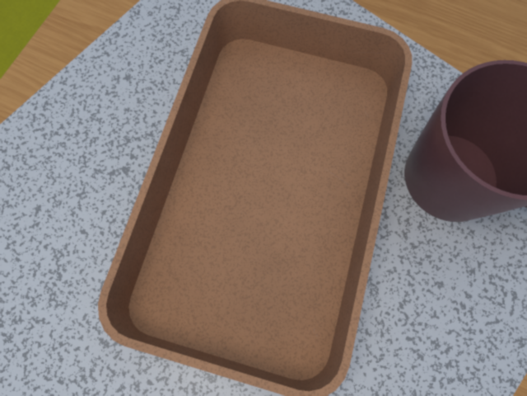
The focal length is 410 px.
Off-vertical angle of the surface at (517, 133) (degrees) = 6
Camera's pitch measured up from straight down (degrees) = 16
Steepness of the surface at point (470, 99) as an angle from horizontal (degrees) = 85
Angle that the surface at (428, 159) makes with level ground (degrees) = 85
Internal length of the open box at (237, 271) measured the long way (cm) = 22.3
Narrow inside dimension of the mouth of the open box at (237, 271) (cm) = 12.9
